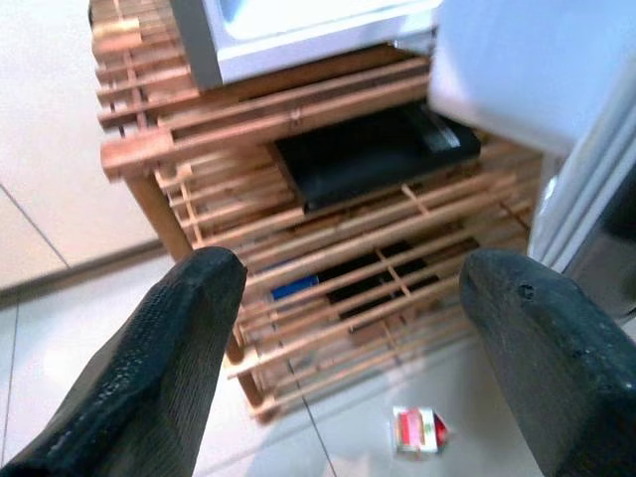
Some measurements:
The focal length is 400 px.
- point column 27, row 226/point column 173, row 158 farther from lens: point column 27, row 226
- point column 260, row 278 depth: 43.1 cm
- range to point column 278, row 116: 31.6 cm
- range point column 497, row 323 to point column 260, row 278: 36.1 cm
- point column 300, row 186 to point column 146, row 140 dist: 20.4 cm
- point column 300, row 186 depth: 47.0 cm
